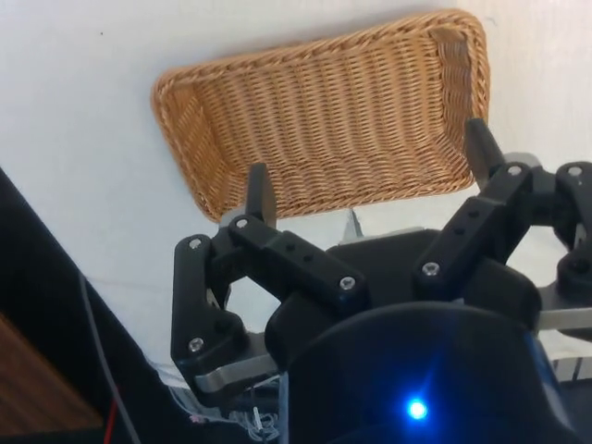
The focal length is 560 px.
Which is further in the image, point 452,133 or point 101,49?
point 452,133

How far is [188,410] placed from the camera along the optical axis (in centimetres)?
106.4

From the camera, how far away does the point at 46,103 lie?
1.899 feet

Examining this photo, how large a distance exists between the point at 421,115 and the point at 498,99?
8.2 cm

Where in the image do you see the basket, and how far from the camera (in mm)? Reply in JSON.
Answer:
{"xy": [325, 111], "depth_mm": 571}

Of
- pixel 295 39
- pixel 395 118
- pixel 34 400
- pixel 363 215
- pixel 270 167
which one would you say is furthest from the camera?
pixel 34 400

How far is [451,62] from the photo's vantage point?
51.7 cm

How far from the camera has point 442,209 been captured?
693mm

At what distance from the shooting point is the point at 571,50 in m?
0.544

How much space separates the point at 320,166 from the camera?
618 mm

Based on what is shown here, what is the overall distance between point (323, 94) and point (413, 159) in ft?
0.401

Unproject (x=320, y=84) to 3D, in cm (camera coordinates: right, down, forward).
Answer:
(2.2, -14.4, 55.0)

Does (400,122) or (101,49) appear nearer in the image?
(101,49)

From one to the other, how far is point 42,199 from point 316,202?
0.332 meters

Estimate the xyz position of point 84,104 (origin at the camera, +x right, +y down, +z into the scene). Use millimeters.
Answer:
(-219, -130, 581)

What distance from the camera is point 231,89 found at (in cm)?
55.2

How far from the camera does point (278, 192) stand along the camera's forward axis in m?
0.615

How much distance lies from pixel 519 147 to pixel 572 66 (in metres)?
0.101
